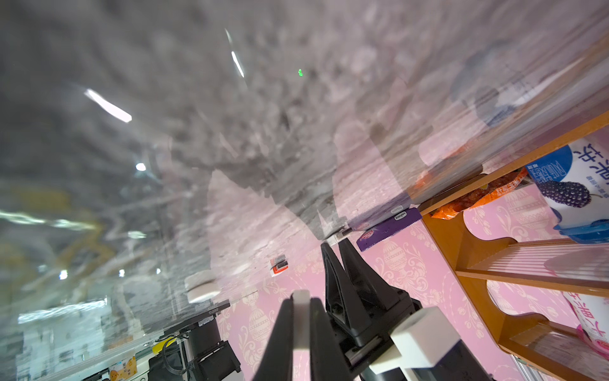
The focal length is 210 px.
**How far does the camera sit from point (314,356)? Answer in mm. Reply in plain English.**
I'd estimate 64mm.

**How far does the camera sit from point (292,289)? Answer in mm. Reply in plain English.**
I'd estimate 808mm.

**How far does the camera sit from point (438,335)? Answer in mm. Reply in plain English.**
I'd estimate 141mm.

**How far does the camera sit from point (486,259)? Answer in mm. Reply in plain English.**
I'd estimate 454mm.

**How far does the camera sit from point (140,283)? Answer in mm. Reply in plain English.**
I'd estimate 76mm.

**How far does the camera sit from point (270,290)? Answer in mm. Reply in plain English.**
I'd estimate 818mm.

**What is the distance between the camera and point (343,349)? Answer in mm. Reply in plain English.**
I'd estimate 207mm.

**Could you tell me how far apart point (292,289) and point (438,335) really are? Answer in mm. Reply in plain English.**
I get 731mm.

